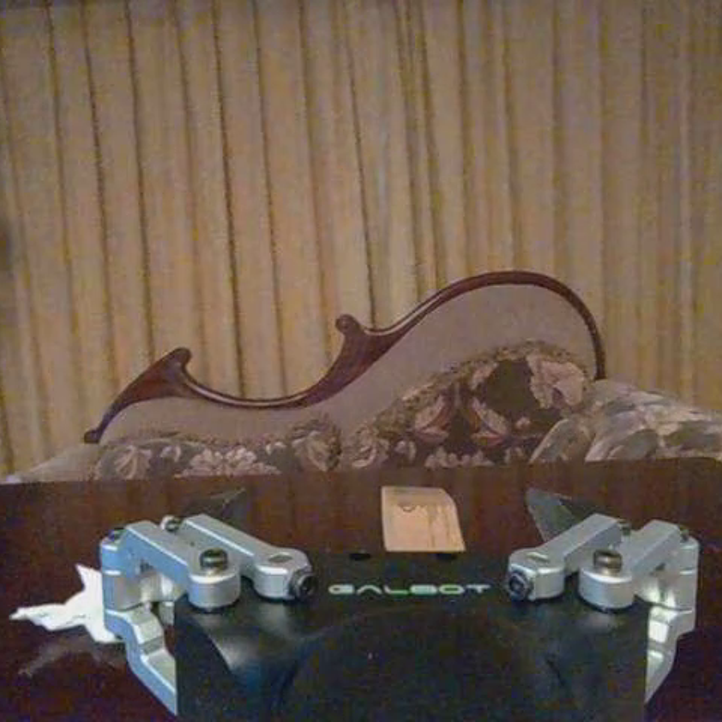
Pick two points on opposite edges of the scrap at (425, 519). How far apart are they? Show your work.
Actual size ~ 6.5 cm
Edge pixels: (381, 519), (459, 519)
Size in pixels = 459 - 381 = 78 px
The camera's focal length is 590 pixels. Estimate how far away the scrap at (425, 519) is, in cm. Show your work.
Distance from the camera = focal length * actual size / size in pixels = 590 * 6.5 / 78 = 49.2 cm
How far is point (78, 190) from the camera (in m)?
2.405
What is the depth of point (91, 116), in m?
2.371
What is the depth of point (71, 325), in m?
2.478
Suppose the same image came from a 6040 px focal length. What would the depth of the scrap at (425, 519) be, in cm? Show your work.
Distance from the camera = focal length * actual size / size in pixels = 6040 * 6.5 / 78 = 503.3 cm
